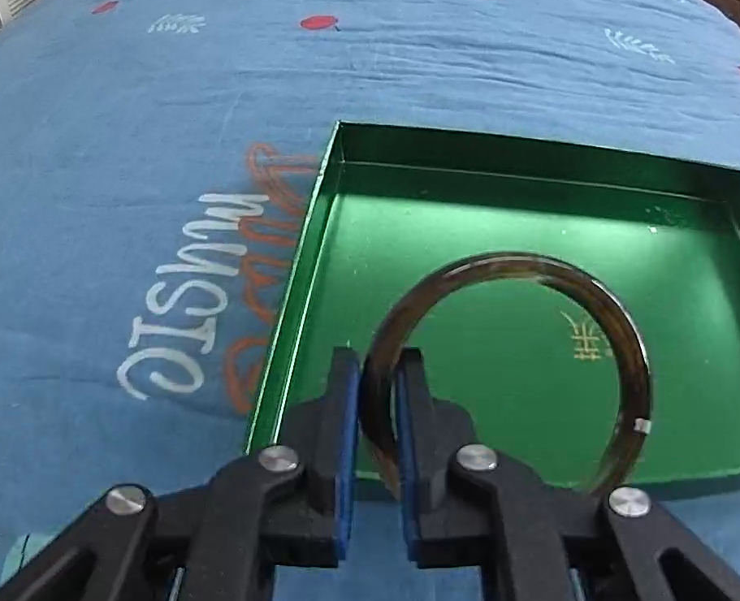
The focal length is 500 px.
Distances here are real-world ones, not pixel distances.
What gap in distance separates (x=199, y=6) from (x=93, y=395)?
0.544 meters

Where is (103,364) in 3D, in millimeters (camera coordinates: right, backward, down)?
(-142, -239, 38)

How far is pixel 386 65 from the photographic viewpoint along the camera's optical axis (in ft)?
1.392

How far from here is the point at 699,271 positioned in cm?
27.0

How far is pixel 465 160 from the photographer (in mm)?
314

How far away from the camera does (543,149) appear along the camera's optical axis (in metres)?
0.300

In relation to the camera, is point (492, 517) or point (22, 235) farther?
point (22, 235)

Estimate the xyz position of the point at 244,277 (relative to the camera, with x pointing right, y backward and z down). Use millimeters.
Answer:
(-70, -273, -12)

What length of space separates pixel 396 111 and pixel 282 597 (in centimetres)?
33.9

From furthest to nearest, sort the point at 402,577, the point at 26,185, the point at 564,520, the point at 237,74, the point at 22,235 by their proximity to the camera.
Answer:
the point at 237,74 → the point at 26,185 → the point at 22,235 → the point at 402,577 → the point at 564,520

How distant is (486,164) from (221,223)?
0.176 meters

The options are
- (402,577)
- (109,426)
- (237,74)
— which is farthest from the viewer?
(237,74)

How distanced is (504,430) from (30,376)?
9.96 inches

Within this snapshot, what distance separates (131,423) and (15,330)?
0.112 m

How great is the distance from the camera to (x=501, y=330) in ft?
0.823

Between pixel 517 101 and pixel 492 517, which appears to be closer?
pixel 492 517

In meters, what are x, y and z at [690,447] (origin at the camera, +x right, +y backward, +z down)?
(0.158, -0.206, 0.079)

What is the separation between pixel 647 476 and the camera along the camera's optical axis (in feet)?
0.655

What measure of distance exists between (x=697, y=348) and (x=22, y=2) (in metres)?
1.631

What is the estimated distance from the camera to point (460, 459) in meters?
0.083

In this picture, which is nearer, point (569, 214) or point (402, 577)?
point (402, 577)

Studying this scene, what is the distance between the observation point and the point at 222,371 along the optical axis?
238mm

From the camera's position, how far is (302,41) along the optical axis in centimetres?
45.9
